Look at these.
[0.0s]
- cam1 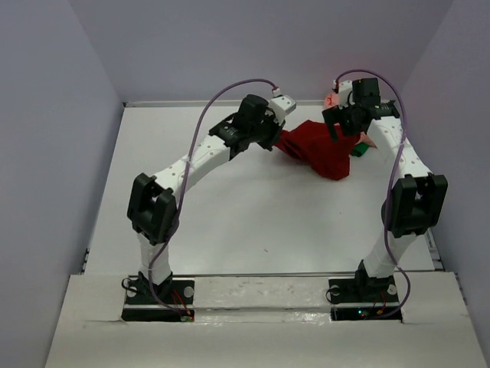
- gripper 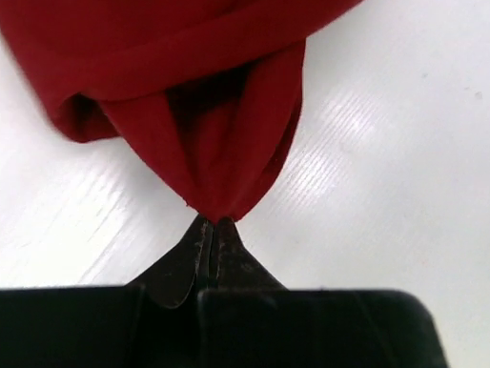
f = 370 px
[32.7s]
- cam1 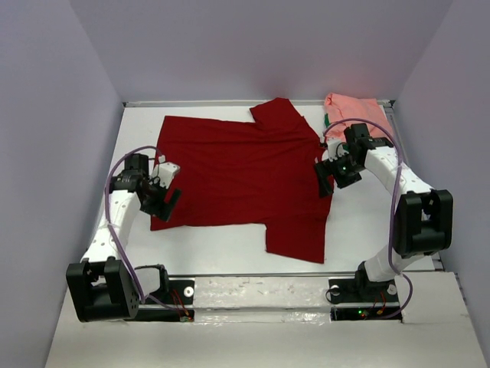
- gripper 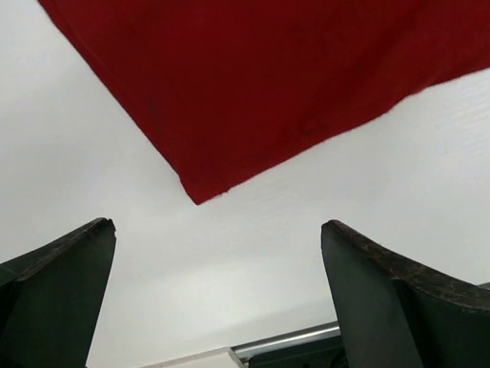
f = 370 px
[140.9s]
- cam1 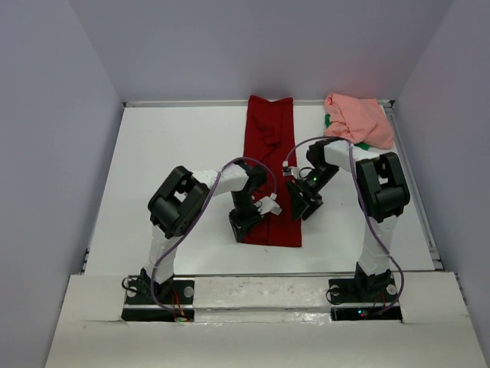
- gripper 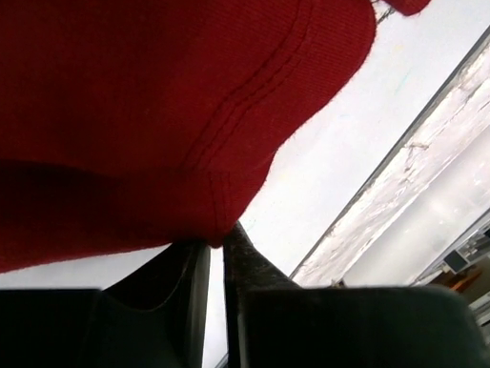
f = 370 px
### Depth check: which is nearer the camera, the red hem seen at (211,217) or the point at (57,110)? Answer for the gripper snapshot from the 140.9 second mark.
The point at (57,110).

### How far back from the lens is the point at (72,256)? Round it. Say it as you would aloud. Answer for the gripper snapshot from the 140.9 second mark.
Ten centimetres.

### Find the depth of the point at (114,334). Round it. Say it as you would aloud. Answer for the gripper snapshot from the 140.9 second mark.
Five centimetres.

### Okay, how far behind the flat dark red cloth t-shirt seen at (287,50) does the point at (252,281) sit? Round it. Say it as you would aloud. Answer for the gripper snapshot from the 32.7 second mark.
Nine centimetres.

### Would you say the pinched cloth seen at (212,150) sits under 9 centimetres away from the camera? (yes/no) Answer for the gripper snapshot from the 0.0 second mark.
No.

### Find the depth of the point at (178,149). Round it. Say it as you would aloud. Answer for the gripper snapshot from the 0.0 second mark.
Seventeen centimetres.

